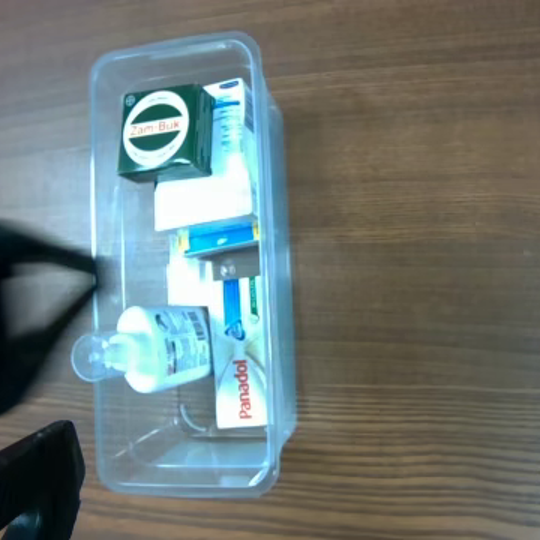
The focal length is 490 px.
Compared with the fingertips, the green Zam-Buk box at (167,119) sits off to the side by 115 mm to the left.
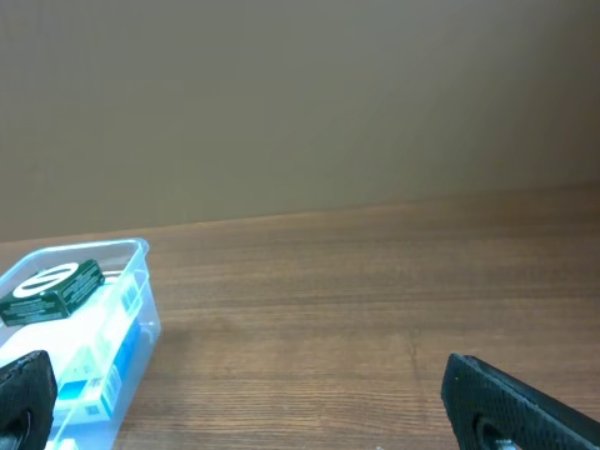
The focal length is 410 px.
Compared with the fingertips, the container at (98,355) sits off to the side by 123 mm to the left.
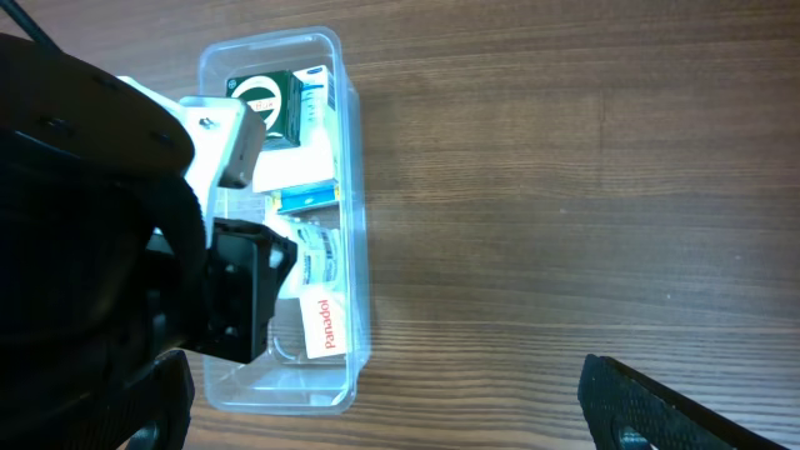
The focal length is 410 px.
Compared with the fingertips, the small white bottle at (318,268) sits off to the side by 74 mm to the left.
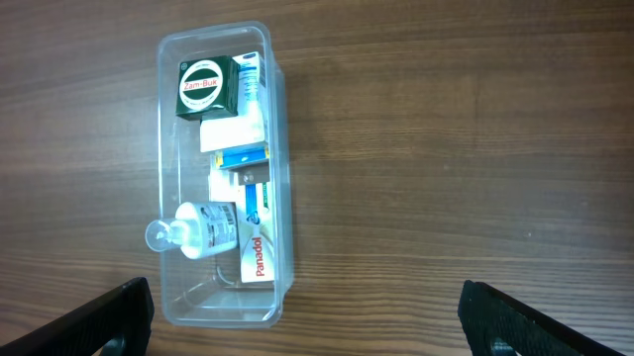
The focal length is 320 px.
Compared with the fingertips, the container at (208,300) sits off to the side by 129 mm to the left.
